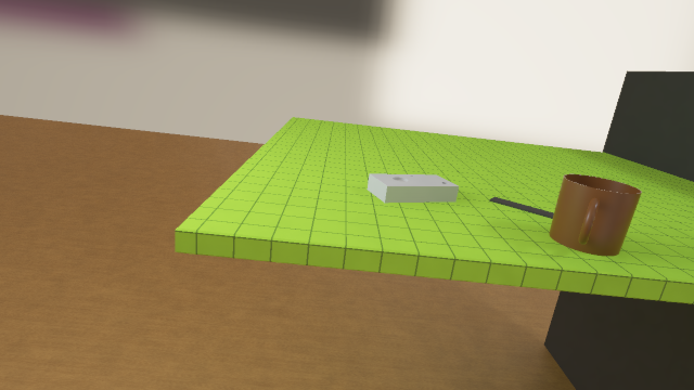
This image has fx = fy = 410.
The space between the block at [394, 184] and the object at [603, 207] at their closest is 14.8 cm.
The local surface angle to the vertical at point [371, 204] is 90°.
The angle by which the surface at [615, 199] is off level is 89°.
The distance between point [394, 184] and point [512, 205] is 21.3 cm.
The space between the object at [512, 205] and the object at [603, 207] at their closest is 3.5 cm.
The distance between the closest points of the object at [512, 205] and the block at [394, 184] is 7.0 cm.
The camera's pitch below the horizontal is 17°.
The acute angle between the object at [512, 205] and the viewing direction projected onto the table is 54°.
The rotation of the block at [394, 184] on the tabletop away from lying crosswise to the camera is 21°.
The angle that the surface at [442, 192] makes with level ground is 89°.
